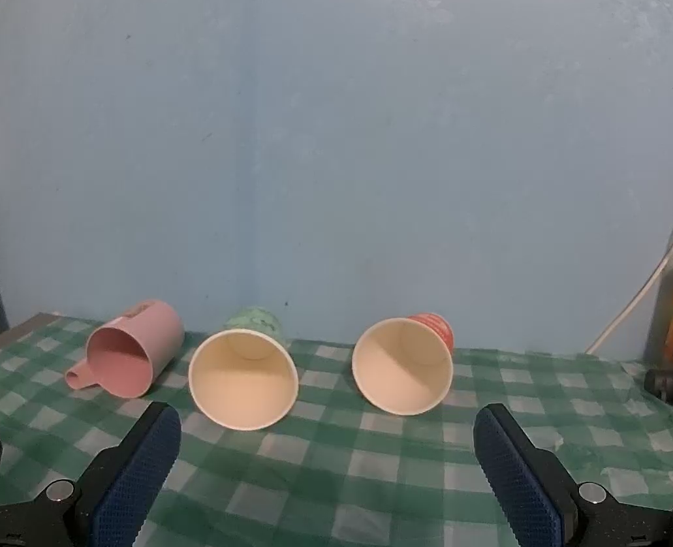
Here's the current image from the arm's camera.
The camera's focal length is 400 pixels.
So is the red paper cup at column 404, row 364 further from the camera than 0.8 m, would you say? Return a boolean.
false
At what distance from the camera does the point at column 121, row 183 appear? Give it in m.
approx. 0.443 m
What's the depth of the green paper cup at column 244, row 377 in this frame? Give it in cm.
approx. 34.8 cm
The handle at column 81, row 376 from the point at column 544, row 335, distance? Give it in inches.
approx. 19.6 in
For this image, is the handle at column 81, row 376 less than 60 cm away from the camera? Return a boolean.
true
